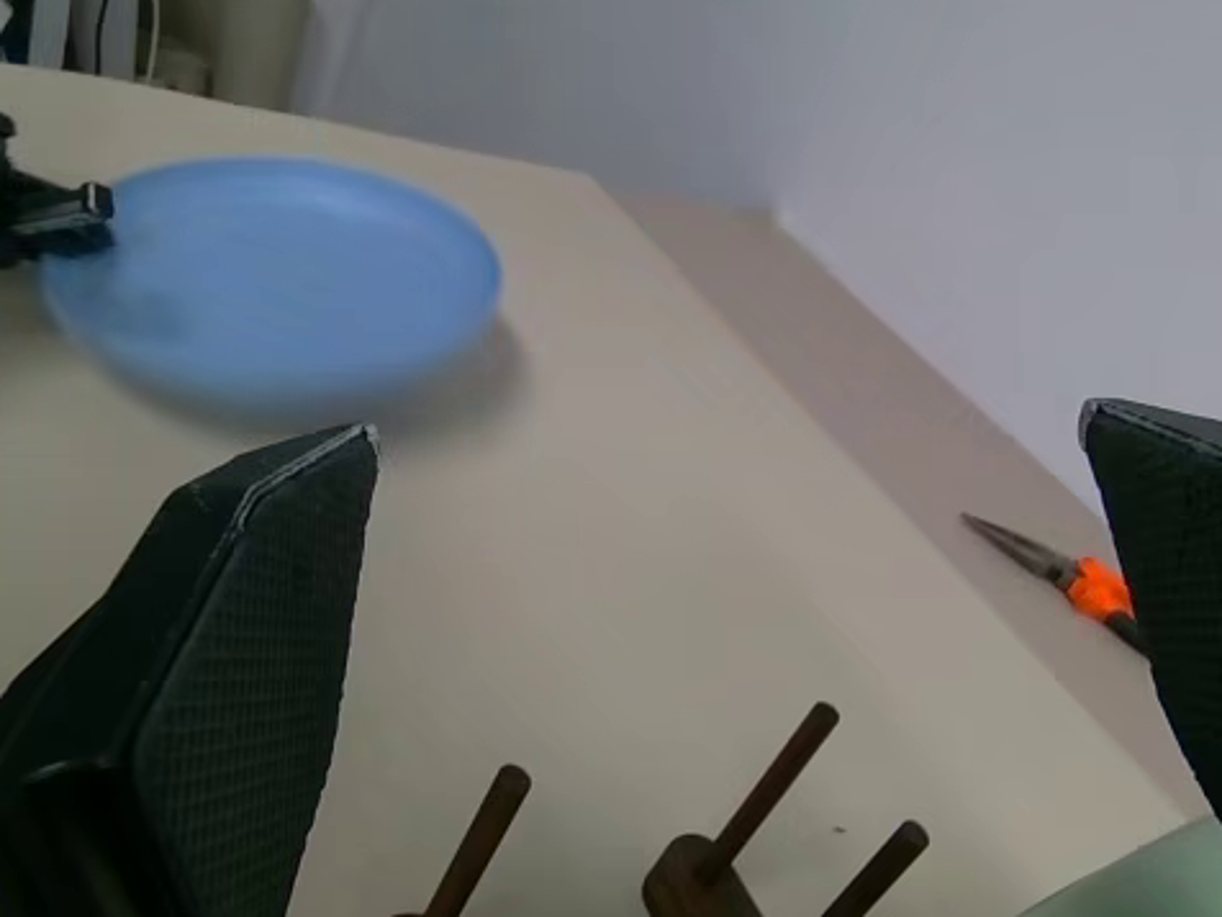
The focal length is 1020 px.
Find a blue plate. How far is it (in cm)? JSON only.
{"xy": [368, 309], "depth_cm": 50.2}
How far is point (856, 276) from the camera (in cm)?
81.1
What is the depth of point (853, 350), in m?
0.745
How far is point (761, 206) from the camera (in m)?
0.888
